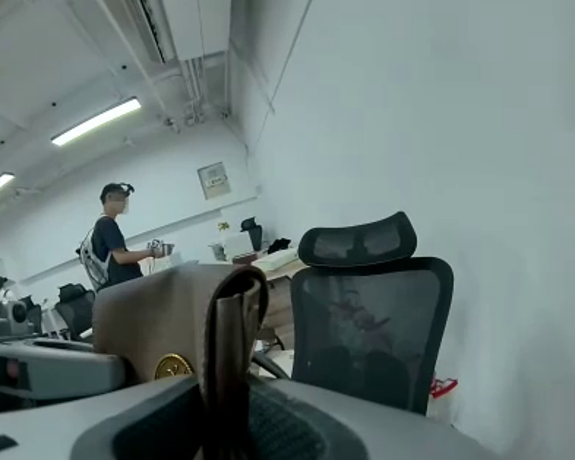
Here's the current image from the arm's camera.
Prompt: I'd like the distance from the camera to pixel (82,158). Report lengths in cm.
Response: Roughly 276.3 centimetres.

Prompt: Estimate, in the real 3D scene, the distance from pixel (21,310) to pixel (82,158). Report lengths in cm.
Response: Roughly 441.1 centimetres.

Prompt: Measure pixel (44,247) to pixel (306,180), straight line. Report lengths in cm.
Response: Roughly 485.3 centimetres.

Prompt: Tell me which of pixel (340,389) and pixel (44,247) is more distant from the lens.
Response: Pixel (44,247).

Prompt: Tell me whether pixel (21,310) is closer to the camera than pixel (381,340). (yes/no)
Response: Yes.

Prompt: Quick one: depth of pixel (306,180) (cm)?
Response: Roughly 192.5 centimetres.

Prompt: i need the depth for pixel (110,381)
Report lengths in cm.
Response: Roughly 8.5 centimetres.

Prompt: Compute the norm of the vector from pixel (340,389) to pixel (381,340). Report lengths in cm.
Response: Roughly 19.0 centimetres.

